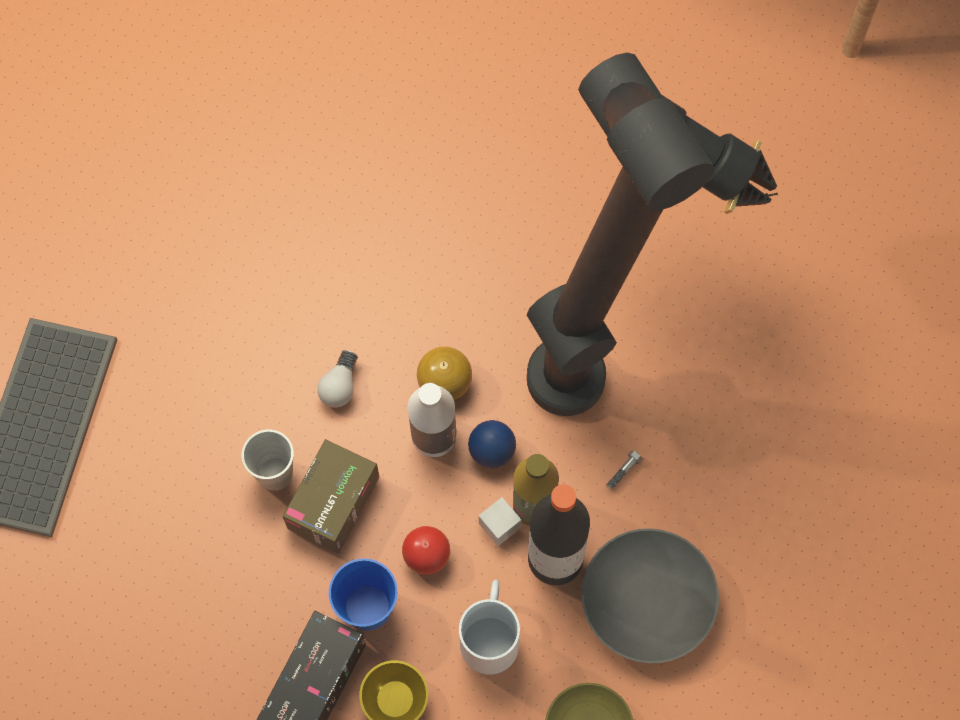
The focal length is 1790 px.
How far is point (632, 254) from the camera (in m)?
2.131
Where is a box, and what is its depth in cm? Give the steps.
Position in the image: (331, 496)
Edges: (308, 538), (354, 453)
Apparent size = √((354 - 308)² + (538 - 453)²) = 97 px
Actual size ≈ 13.1 cm
Depth = focal length × actual size / apparent size = 1790 × 13.1 / 97 = 241.7 cm
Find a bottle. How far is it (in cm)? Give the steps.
Position in the image: (533, 484)
Edges: (514, 475), (543, 496)
Apparent size = √((543 - 514)² + (496 - 475)²) = 36 px
Actual size ≈ 4.7 cm
Depth = focal length × actual size / apparent size = 1790 × 4.7 / 36 = 233.7 cm
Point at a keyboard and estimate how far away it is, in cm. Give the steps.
Position in the image: (47, 420)
Edges: (7, 526), (73, 327)
Apparent size = √((73 - 7)² + (526 - 327)²) = 210 px
Actual size ≈ 30.0 cm
Depth = focal length × actual size / apparent size = 1790 × 30.0 / 210 = 255.7 cm
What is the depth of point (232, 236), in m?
2.629
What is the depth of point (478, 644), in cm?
240.9
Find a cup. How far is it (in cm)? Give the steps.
Position in the image: (269, 459)
Edges: (267, 430), (267, 488)
Apparent size = 488 - 430 = 58 px
Actual size ≈ 7.9 cm
Depth = focal length × actual size / apparent size = 1790 × 7.9 / 58 = 243.8 cm
